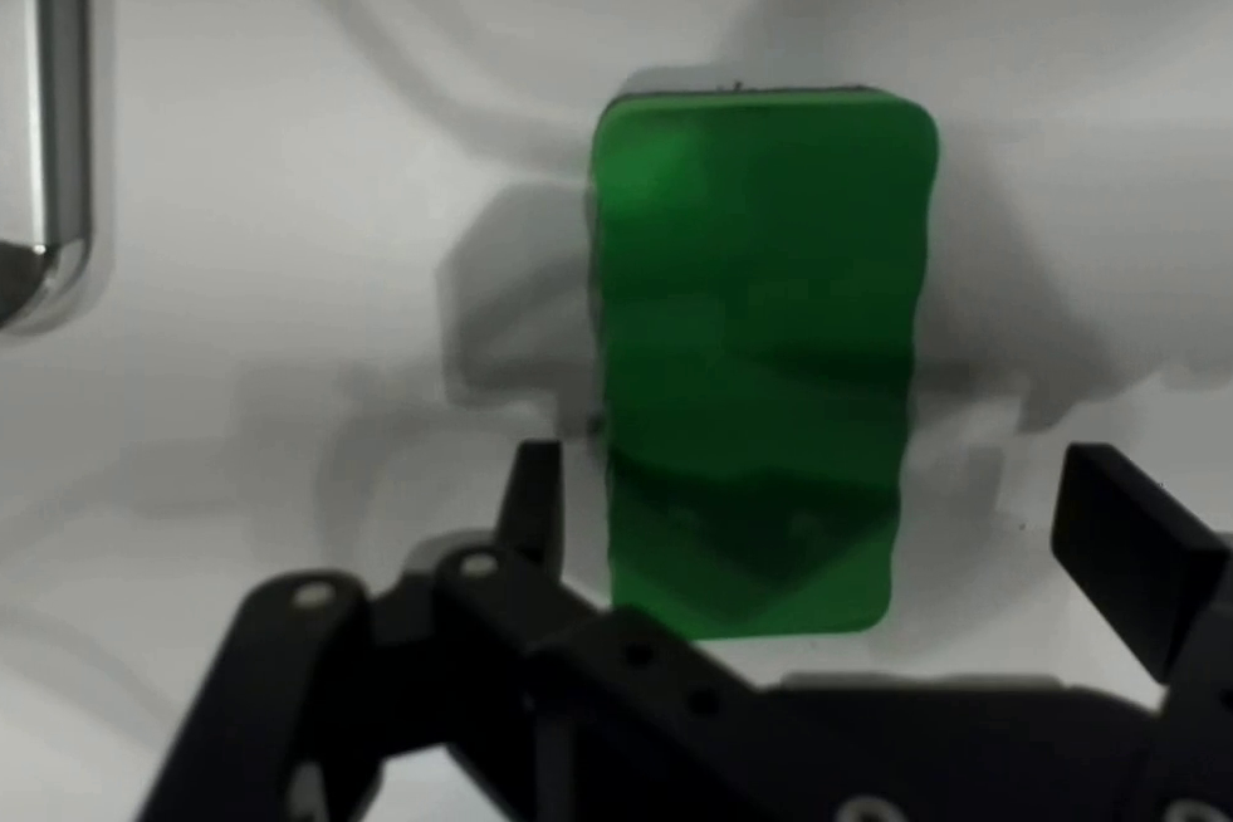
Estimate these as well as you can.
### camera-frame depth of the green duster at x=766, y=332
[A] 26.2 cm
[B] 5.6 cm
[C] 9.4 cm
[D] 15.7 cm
[D] 15.7 cm

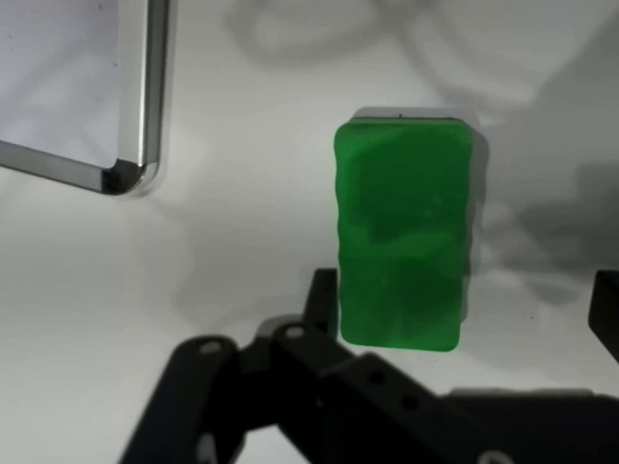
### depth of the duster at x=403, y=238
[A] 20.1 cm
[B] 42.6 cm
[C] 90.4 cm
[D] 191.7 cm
[A] 20.1 cm

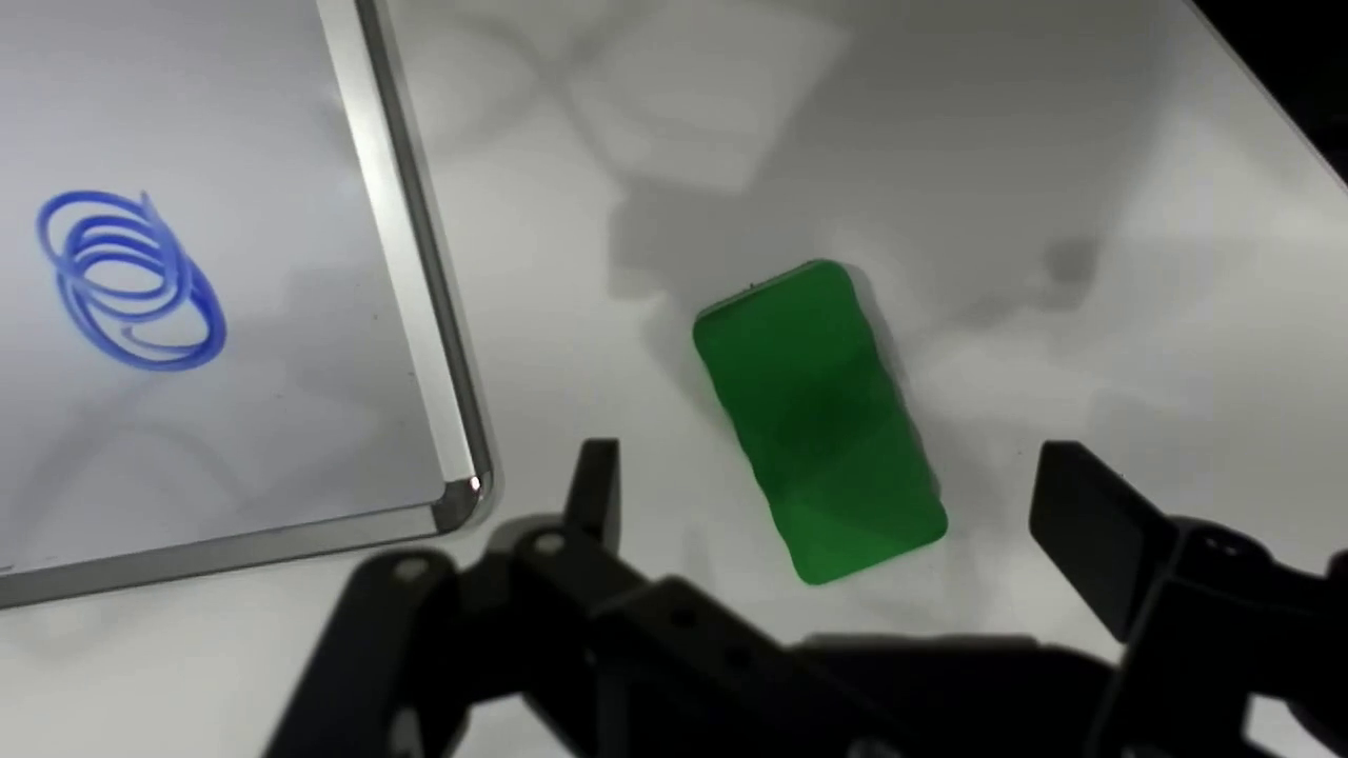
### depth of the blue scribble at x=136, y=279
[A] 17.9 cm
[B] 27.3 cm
[B] 27.3 cm

